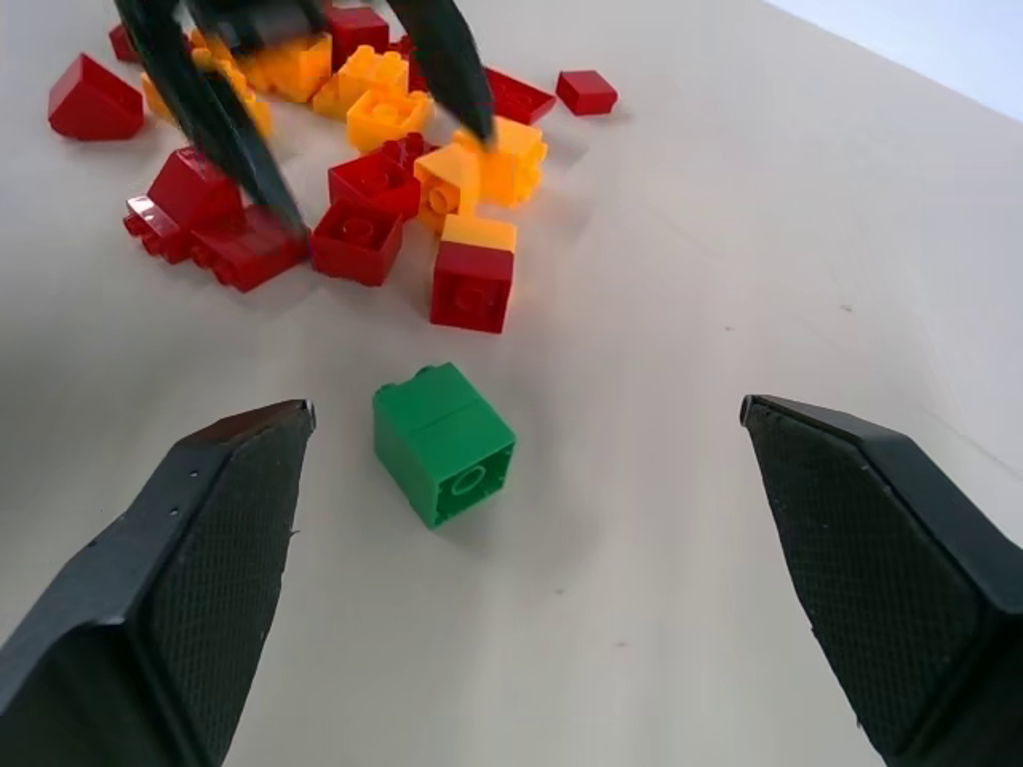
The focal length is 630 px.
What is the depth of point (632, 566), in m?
0.203
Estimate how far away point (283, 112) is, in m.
0.342
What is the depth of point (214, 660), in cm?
6.6
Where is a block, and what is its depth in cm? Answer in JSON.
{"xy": [445, 446], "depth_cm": 18.5}
